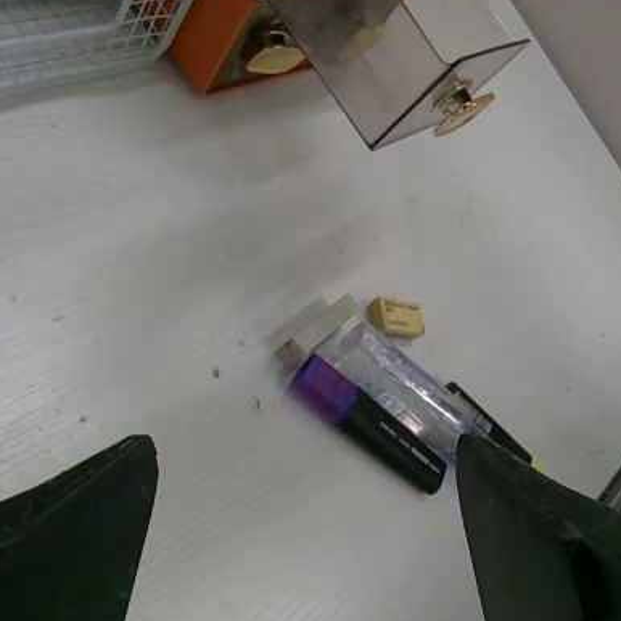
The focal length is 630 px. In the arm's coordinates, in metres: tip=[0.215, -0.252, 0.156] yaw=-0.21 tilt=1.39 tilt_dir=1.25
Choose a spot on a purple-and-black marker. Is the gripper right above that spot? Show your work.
Purple-and-black marker: pixel (370, 415)
Going straight down, the gripper lands at: (127, 557)
Gap right in the image: about 0.117 m
Gap up in the image: about 0.084 m
Image right, in the arm's axes = (cos(yaw), sin(yaw)) = (cos(-0.21), sin(-0.21)) = (0.978, -0.208)
Image up, in the arm's axes = (-sin(yaw), cos(yaw)) = (0.208, 0.978)
Move = gap right * image right + gap up * image up = 0.117 * (0.978, -0.208) + 0.084 * (0.208, 0.978) = (0.132, 0.058) m
Target = tip + move = (0.215, -0.252) + (0.132, 0.058) = (0.347, -0.194) m
Length of the move = sqrt(0.132^2 + 0.058^2) = 0.144 m
Lined up (within 0.02 m)? 0.144 >= 0.02, so no
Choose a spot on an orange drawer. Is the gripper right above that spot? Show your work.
Orange drawer: pixel (234, 41)
Going straight down, the gripper lands at: (127, 557)
Gap right in the image: about 0.005 m
Gap up in the image: about 0.267 m
Image right, in the arm's axes = (cos(yaw), sin(yaw)) = (cos(-0.21), sin(-0.21)) = (0.978, -0.208)
Image up, in the arm's axes = (-sin(yaw), cos(yaw)) = (0.208, 0.978)
Move = gap right * image right + gap up * image up = 0.005 * (0.978, -0.208) + 0.267 * (0.208, 0.978) = (0.060, 0.260) m
Target = tip + move = (0.215, -0.252) + (0.060, 0.260) = (0.275, 0.008) m
Length of the move = sqrt(0.060^2 + 0.260^2) = 0.267 m
Lined up (within 0.02 m)? 0.267 >= 0.02, so no
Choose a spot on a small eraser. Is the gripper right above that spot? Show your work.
Small eraser: pixel (398, 317)
Going straight down, the gripper lands at: (127, 557)
Gap right in the image: about 0.141 m
Gap up in the image: about 0.155 m
Image right, in the arm's axes = (cos(yaw), sin(yaw)) = (cos(-0.21), sin(-0.21)) = (0.978, -0.208)
Image up, in the arm's axes = (-sin(yaw), cos(yaw)) = (0.208, 0.978)
Move = gap right * image right + gap up * image up = 0.141 * (0.978, -0.208) + 0.155 * (0.208, 0.978) = (0.170, 0.122) m
Target = tip + move = (0.215, -0.252) + (0.170, 0.122) = (0.385, -0.130) m
Length of the move = sqrt(0.170^2 + 0.122^2) = 0.209 m
Lined up (within 0.02 m)? 0.209 >= 0.02, so no
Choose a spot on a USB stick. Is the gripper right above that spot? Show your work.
USB stick: pixel (314, 327)
Going straight down, the gripper lands at: (127, 557)
Gap right in the image: about 0.078 m
Gap up in the image: about 0.126 m
Image right, in the arm's axes = (cos(yaw), sin(yaw)) = (cos(-0.21), sin(-0.21)) = (0.978, -0.208)
Image up, in the arm's axes = (-sin(yaw), cos(yaw)) = (0.208, 0.978)
Move = gap right * image right + gap up * image up = 0.078 * (0.978, -0.208) + 0.126 * (0.208, 0.978) = (0.102, 0.107) m
Target = tip + move = (0.215, -0.252) + (0.102, 0.107) = (0.317, -0.145) m
Length of the move = sqrt(0.102^2 + 0.107^2) = 0.148 m
Lined up (within 0.02 m)? 0.148 >= 0.02, so no
